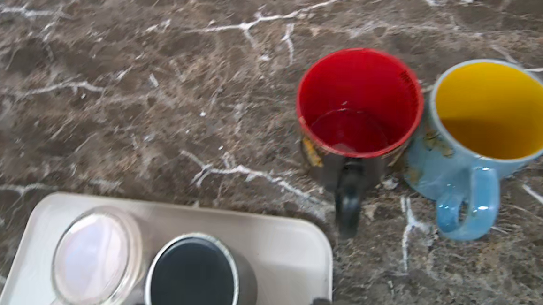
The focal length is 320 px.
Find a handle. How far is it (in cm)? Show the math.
Pixel: (351, 182)
Edge pixels: (340, 240), (357, 159)
Size in pixels = sqrt((357 - 340)^2 + (240 - 159)^2) = 83 px
Physical size: about 6.6 cm
Distance = focal length * physical size / size in pixels = 320 * 6.6 / 83 = 25.4 cm
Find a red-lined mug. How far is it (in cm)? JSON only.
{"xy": [360, 100], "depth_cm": 34.5}
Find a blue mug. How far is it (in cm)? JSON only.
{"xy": [489, 127], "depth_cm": 29.0}
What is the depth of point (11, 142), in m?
0.493
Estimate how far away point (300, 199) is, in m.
0.362
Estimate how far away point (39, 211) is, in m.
0.419
